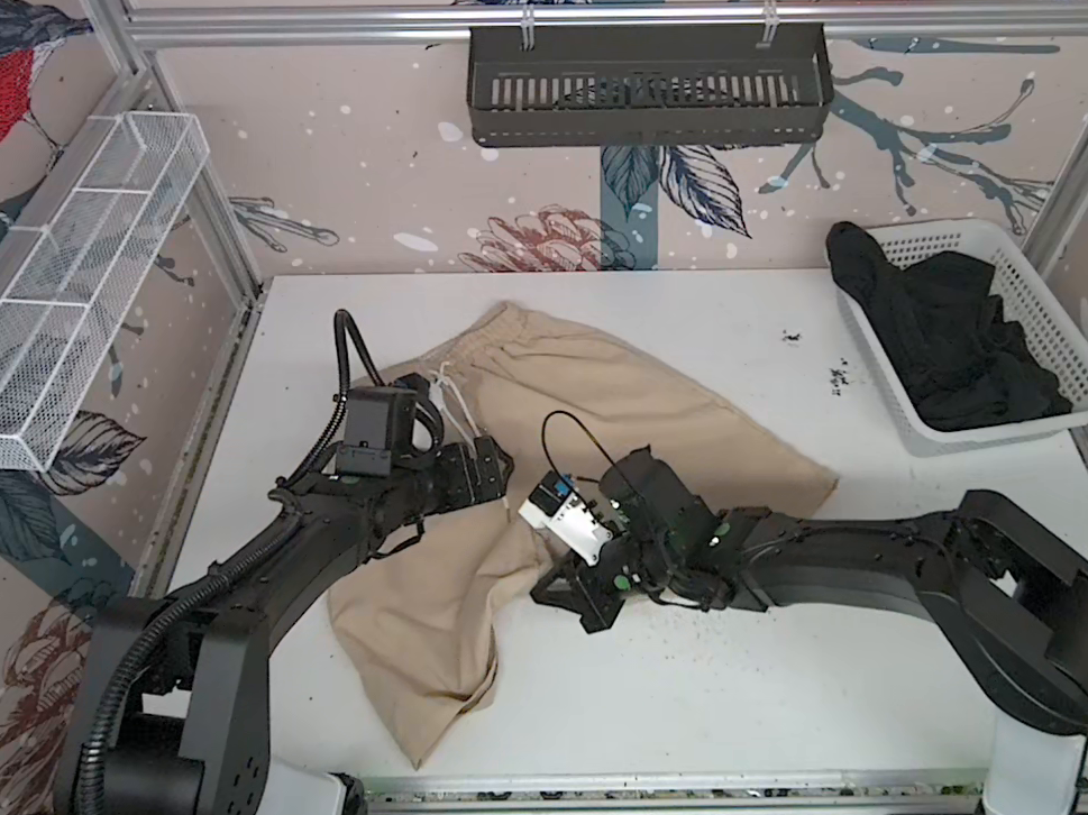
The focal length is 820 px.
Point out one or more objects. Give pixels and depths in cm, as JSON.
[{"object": "white wire mesh shelf", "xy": [78, 248], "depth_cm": 82.7}, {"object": "black shorts in basket", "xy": [941, 320], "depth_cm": 110.0}]
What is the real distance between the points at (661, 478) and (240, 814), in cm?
39.0
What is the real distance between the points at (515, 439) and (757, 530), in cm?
43.0
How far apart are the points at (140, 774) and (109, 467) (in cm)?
60.4
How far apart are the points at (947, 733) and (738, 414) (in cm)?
42.5
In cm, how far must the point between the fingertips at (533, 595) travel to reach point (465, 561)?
11.1
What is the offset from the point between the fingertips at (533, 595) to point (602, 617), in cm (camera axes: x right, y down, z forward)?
7.0, -0.5, -8.6
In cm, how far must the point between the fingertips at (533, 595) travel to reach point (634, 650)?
13.0
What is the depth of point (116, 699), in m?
0.406
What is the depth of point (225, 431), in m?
1.064
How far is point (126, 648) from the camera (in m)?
0.427
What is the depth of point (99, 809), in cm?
39.0
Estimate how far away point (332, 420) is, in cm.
72.3
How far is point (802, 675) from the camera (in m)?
0.862
